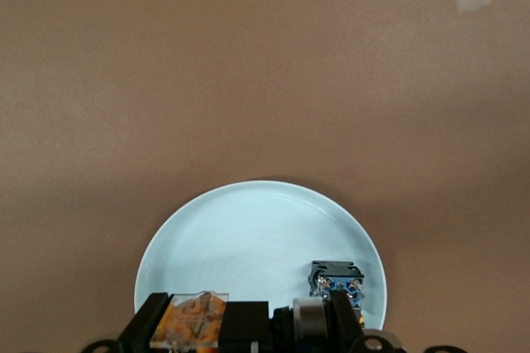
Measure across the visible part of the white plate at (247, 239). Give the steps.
Actual size ≈ 16.5 cm
Opposite edges: (151, 240), (379, 259)
Apparent size = √((379 - 151)² + (259 - 240)²) = 229 px
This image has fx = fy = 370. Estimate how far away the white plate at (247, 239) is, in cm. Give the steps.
Distance from the camera = focal length × actual size / apparent size = 370 × 16.5 / 229 = 26.7 cm
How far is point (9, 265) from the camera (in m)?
0.278
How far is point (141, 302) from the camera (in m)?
0.268
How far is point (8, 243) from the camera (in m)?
0.276
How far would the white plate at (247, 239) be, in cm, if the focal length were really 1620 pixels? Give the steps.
Distance from the camera = focal length × actual size / apparent size = 1620 × 16.5 / 229 = 116.7 cm
